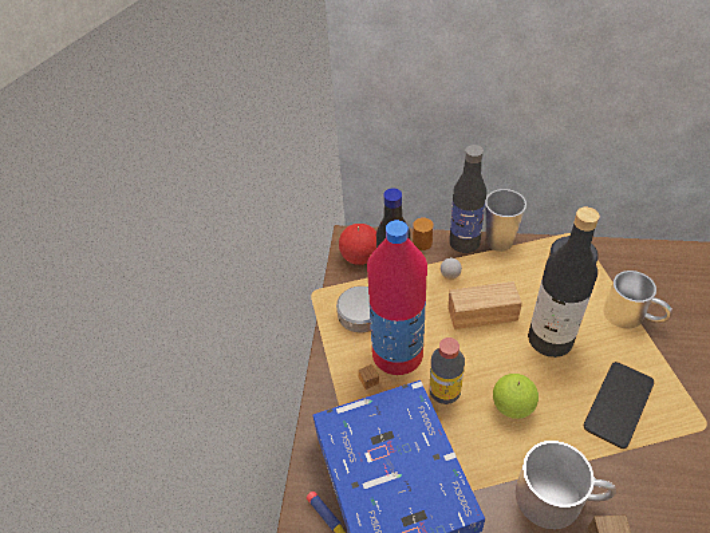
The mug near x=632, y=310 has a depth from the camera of 110.0 centimetres.
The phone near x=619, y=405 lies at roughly 103.9 centimetres from the camera.
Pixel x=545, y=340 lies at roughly 108.4 centimetres from the camera.
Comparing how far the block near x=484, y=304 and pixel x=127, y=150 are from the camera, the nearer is the block near x=484, y=304.
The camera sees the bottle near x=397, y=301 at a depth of 94.8 centimetres.
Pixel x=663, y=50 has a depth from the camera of 116.0 centimetres.
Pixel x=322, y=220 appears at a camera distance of 234.6 centimetres.
